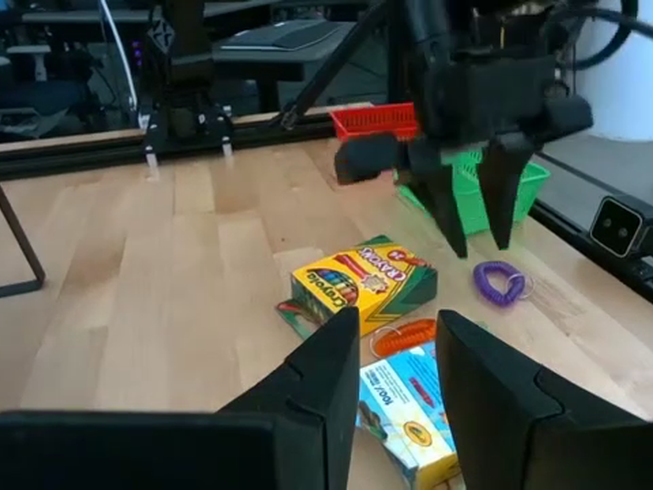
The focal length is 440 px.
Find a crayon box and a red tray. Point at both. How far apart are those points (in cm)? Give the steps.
Crayon box: at (377, 278), depth ≈ 35.3 cm
Red tray: at (389, 117), depth ≈ 67.0 cm
Difference across the image ≈ 22.7 cm
Depth difference = 67.0 - 35.3 = 31.7 cm
Straight-line distance = sqrt(difference across the image^2 + depth difference^2) = sqrt(22.7^2 + 31.7^2) = 39.0 cm
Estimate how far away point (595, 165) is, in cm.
252.8
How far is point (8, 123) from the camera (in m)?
2.253
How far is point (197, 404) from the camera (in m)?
0.289
